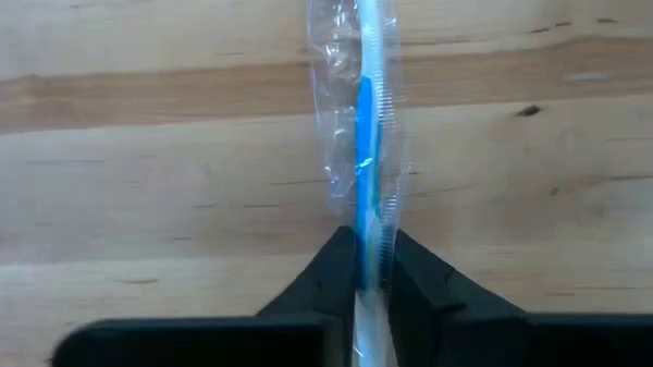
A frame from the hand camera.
What's the depth to point (108, 66), in inches? -> It's about 3.9 inches away.
How far away from the viewer does point (432, 191) sit, in inches? -> Approximately 3.8 inches.
How far away does point (418, 88) sit from the point where this was shot, in inches? -> I'd estimate 3.7 inches.
Please determine how far apart point (563, 71) and point (555, 108) are. Give it in inches. -> I get 0.4 inches.
the depth at point (161, 295), in inches? -> I'd say 4.0 inches.
Point (432, 191) is how far from point (161, 295), in inches? -> Roughly 3.3 inches.
Estimate depth: point (563, 71). Give it in inches. -> Maybe 3.6 inches.
Need depth of point (100, 288) from the camera. Give it in inches. -> Its depth is about 4.1 inches.
